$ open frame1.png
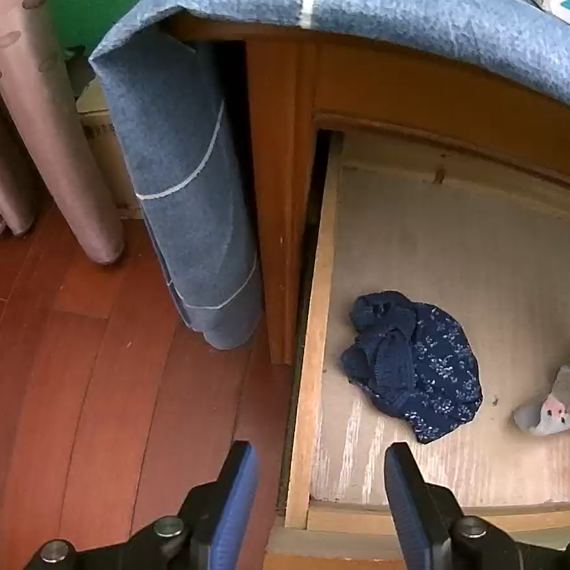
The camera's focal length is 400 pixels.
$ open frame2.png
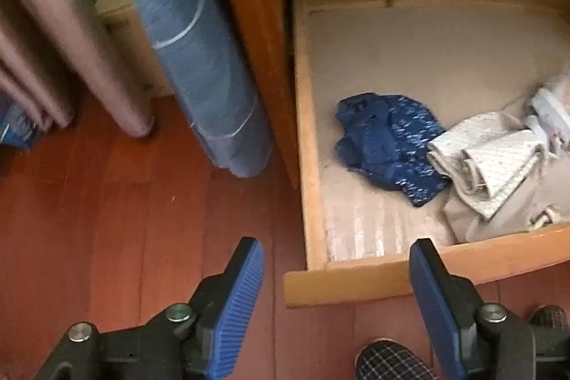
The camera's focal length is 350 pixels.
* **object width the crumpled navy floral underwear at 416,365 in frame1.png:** 0.110 meters
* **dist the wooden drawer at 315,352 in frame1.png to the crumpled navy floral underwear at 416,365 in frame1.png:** 0.076 meters
